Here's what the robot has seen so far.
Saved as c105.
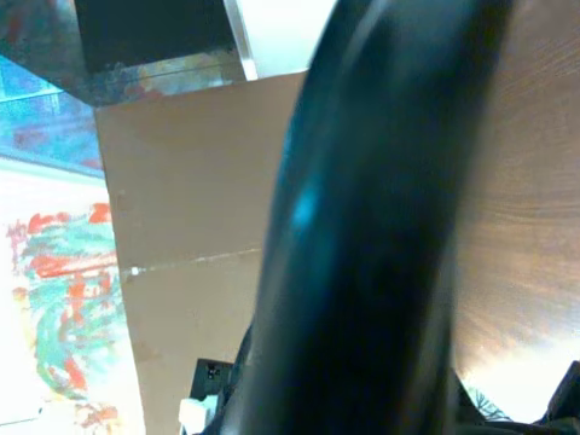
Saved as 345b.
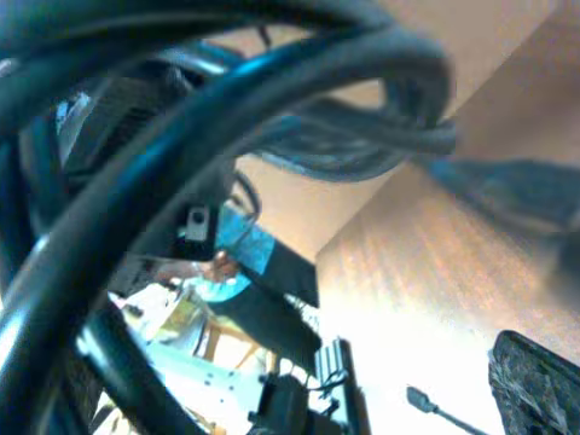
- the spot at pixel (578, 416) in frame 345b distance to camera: 6.6 cm
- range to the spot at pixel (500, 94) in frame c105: 57.4 cm
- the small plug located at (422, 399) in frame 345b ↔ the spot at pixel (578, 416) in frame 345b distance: 49.2 cm
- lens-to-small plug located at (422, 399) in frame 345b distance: 50.0 cm
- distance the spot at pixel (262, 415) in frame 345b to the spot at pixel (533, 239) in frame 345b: 40.8 cm
